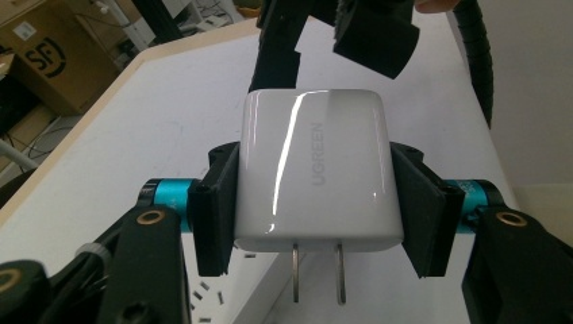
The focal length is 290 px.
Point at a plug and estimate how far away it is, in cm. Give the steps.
Position in the image: (316, 196)
Edges: (237, 196), (396, 196)
Size in the image = 396 − 237 = 159 px
Physical size ≈ 4.3 cm
Distance from the camera = focal length × physical size / size in the image = 290 × 4.3 / 159 = 7.8 cm
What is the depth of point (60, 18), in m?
2.04
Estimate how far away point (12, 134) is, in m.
2.00
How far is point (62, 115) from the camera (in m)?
2.24
